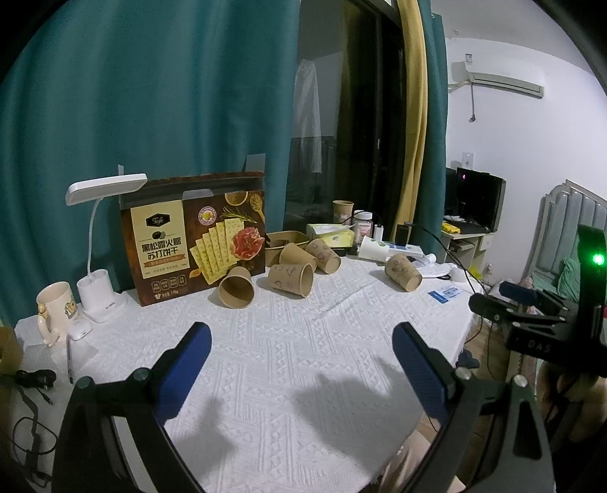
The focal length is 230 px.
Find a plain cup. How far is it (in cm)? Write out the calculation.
Position in the image: (237, 291)
Opposite edges: (218, 292), (252, 284)
Apparent span = √((252 - 218)² + (292 - 284)²) = 35 px
Real span ≈ 7.5 cm
Depth = focal length · real span / apparent span = 230 · 7.5 / 35 = 49.3 cm
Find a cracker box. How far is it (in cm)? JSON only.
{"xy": [188, 230], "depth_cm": 44.7}
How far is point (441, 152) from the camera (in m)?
0.978
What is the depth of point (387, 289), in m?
0.550
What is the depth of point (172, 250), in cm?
43.8
